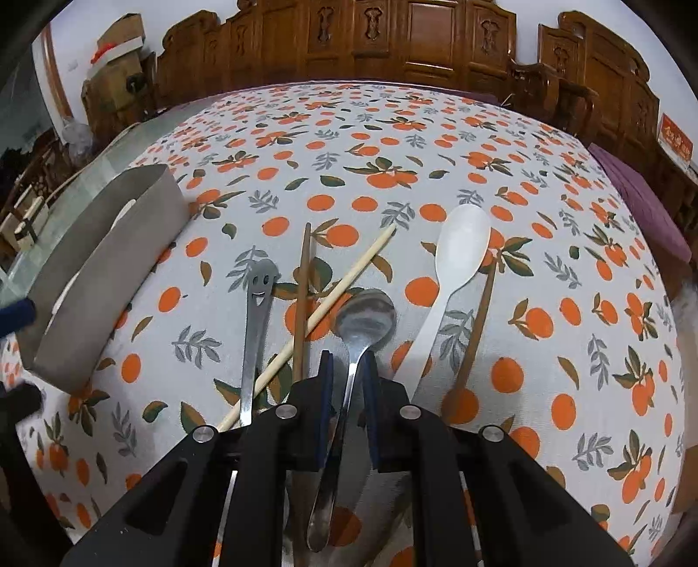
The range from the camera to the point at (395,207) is 194 millimeters.
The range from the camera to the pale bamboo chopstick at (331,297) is 150 millimeters.
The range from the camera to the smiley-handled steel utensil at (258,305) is 152 millimeters.
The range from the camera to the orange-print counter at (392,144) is 256 millimeters.
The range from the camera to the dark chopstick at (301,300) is 150 millimeters.
